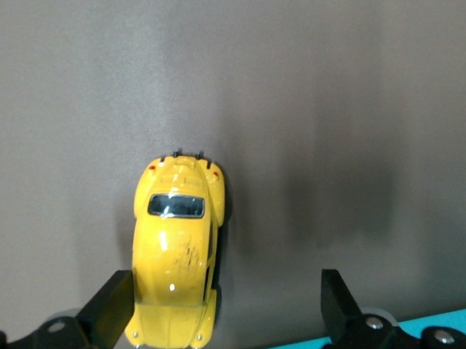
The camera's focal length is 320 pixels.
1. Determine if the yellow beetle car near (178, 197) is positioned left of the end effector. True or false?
true
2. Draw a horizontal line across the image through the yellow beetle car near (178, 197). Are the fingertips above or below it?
below
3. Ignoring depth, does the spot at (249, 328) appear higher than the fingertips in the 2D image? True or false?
false
